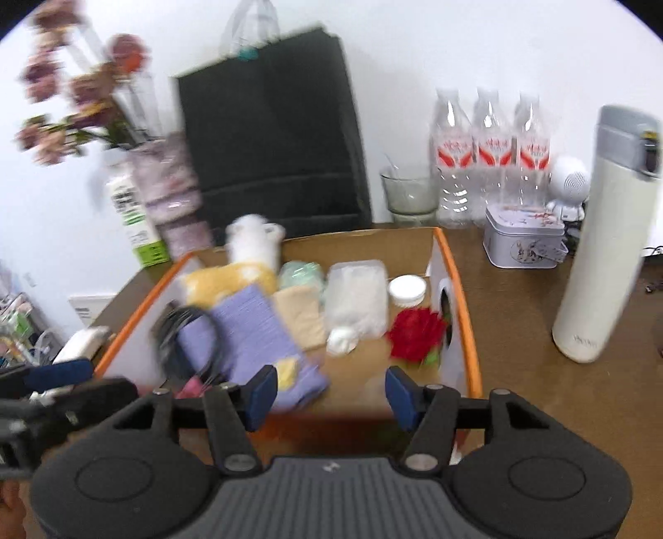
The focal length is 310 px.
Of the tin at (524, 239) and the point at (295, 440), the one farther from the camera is the tin at (524, 239).
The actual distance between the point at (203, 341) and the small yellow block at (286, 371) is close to 3.5 inches.
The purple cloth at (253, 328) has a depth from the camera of 11.5 inches.
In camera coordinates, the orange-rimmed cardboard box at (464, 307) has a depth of 8.6 inches.
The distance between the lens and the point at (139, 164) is 15.8 inches.
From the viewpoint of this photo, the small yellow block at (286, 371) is 10.6 inches away.
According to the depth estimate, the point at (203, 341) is 11.1 inches from the camera.
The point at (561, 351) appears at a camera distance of 9.4 inches.
